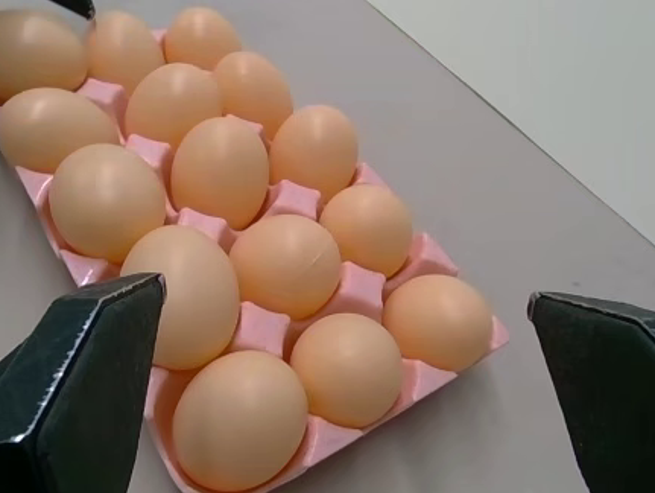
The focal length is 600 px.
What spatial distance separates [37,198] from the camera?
0.219 metres

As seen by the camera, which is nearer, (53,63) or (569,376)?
(569,376)

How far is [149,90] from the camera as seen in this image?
26.0 cm

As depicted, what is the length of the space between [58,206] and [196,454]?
10.0 cm

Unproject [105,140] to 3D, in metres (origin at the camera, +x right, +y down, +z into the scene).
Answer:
(-0.092, -0.044, 0.245)

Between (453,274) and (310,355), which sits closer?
(310,355)

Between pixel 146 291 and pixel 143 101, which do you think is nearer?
pixel 146 291

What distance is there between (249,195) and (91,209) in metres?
0.062

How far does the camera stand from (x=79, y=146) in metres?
0.233

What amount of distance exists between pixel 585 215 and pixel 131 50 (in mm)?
256

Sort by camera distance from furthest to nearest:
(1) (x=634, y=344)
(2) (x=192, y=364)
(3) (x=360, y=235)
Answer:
(3) (x=360, y=235)
(2) (x=192, y=364)
(1) (x=634, y=344)

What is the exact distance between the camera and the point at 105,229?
20.3 cm

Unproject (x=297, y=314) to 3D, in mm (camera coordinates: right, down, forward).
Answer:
(-11, 24, 213)

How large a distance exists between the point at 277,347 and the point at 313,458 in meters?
0.038

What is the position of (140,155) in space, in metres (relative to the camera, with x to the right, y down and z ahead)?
(-0.077, -0.037, 0.246)

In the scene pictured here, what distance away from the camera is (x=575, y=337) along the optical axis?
9.0 centimetres

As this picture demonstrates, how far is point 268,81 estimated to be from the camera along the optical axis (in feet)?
0.939

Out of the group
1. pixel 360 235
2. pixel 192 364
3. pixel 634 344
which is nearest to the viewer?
pixel 634 344

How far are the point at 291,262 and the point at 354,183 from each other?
0.078 m

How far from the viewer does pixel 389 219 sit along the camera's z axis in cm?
23.9

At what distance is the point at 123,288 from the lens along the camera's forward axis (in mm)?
86

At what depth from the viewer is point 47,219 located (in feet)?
0.711

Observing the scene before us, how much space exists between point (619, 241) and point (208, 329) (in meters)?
0.245
